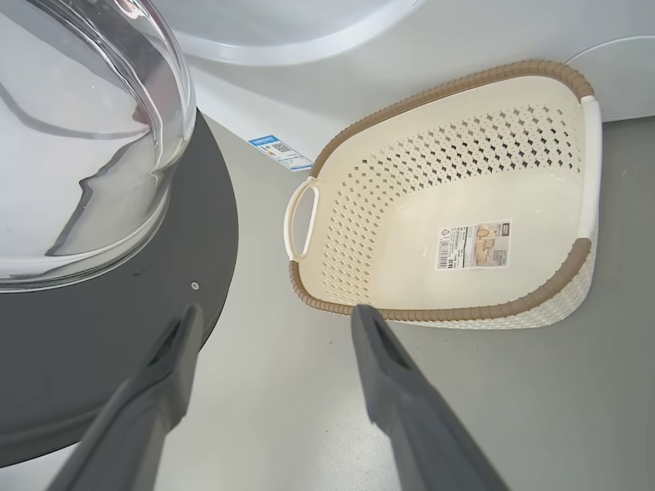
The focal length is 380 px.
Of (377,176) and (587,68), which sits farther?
(377,176)

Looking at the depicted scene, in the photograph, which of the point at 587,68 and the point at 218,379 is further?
the point at 218,379

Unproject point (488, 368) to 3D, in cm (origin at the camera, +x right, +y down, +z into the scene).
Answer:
(15.8, 12.3, 40.3)

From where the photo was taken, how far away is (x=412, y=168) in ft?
1.601

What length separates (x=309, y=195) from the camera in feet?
1.539

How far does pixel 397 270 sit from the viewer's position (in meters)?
0.505

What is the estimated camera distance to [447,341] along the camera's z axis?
0.436 m

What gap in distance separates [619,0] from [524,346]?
0.284 meters

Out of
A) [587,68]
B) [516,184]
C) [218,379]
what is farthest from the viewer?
[218,379]

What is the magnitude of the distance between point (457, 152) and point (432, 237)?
0.103m

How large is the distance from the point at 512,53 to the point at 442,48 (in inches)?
2.16

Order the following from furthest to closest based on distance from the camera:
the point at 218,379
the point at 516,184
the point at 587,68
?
the point at 218,379, the point at 516,184, the point at 587,68

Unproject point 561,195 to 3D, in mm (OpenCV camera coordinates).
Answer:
(228, -49, 412)

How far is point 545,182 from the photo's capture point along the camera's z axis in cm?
42.6

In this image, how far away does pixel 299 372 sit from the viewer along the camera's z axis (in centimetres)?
54.0

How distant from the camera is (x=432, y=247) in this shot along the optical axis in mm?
482

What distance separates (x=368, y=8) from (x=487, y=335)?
33.2 centimetres

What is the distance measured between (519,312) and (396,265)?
9.29 inches

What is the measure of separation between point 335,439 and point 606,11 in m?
0.469

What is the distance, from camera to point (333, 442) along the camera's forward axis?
0.461 metres

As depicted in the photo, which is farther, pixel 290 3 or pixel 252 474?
pixel 252 474

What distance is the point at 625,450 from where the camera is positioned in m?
0.320

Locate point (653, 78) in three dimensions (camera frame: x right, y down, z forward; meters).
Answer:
(0.250, -0.129, 0.326)
